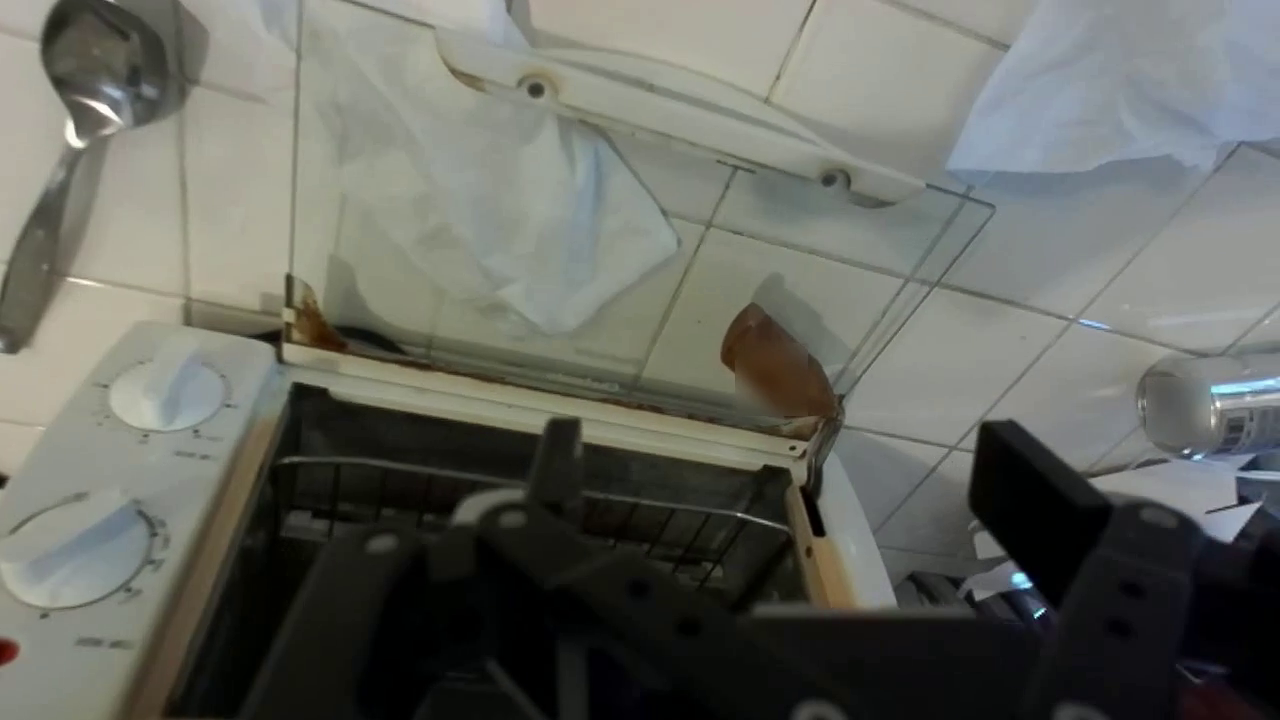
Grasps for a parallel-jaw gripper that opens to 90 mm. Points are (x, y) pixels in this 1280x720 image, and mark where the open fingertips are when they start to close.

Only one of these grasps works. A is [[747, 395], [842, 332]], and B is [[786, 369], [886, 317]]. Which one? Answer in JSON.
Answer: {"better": "A", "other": "finger_hits_object"}

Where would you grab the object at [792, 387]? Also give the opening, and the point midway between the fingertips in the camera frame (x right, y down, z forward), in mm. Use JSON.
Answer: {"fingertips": [[709, 384], [834, 300]], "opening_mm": 76, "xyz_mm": [63, -8, 363]}

